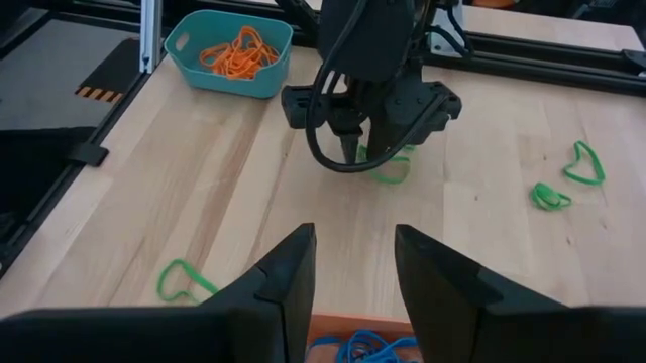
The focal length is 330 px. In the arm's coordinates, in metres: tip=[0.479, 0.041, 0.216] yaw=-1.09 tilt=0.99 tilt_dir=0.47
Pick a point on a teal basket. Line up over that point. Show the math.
Teal basket: at (231, 49)
Spot straight below the gripper: (336, 349)
Offset right in the picture ≈ -0.140 m
Offset up in the picture ≈ 0.371 m
Picture right, in the arm's axes = (cos(yaw), sin(yaw)) = (cos(-1.09), sin(-1.09)) = (0.462, -0.887)
Picture up, in the arm's axes = (-sin(yaw), cos(yaw)) = (0.887, 0.462)
Move = offset right * picture right + offset up * picture up = -0.140 * (0.462, -0.887) + 0.371 * (0.887, 0.462) = (0.264, 0.296) m
New position = tip + move = (0.479, 0.041) + (0.264, 0.296) = (0.743, 0.337) m
Distance to move = sqrt(0.264^2 + 0.296^2) = 0.397 m
Already lined up (within 0.02 m)? 0.397 >= 0.02, so no
